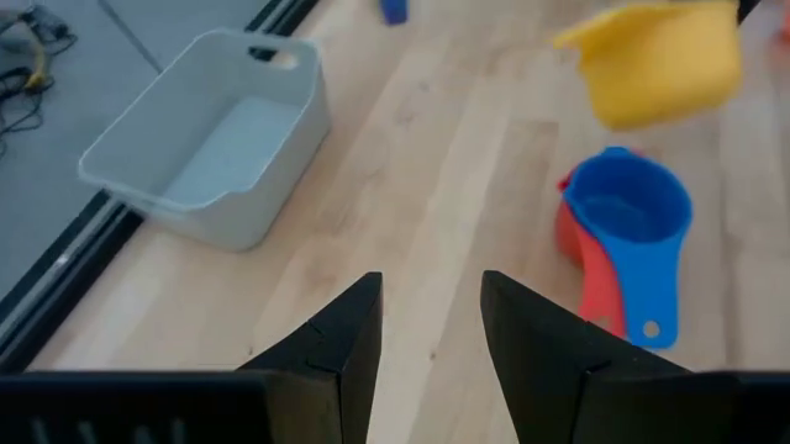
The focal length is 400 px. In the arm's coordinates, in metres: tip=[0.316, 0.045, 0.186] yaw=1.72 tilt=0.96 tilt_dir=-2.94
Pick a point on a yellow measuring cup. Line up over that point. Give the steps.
Yellow measuring cup: at (659, 65)
Spot straight below the gripper: (435, 418)
Gap right in the image ≈ 0.119 m
Gap up in the image ≈ 0.133 m
Image right, in the arm's axes = (cos(yaw), sin(yaw)) = (cos(1.72), sin(1.72)) = (-0.149, 0.989)
Image up, in the arm's axes = (-sin(yaw), cos(yaw)) = (-0.989, -0.149)
Move = gap right × image right + gap up × image up = 0.119 × (-0.149, 0.989) + 0.133 × (-0.989, -0.149) = (-0.149, 0.098) m
New position = tip + move = (0.316, 0.045) + (-0.149, 0.098) = (0.167, 0.143) m
Length of the move = √((-0.149)² + 0.098²) = 0.178 m
Lined up to begin with (within 0.02 m)? 0.178 ≥ 0.02, so no
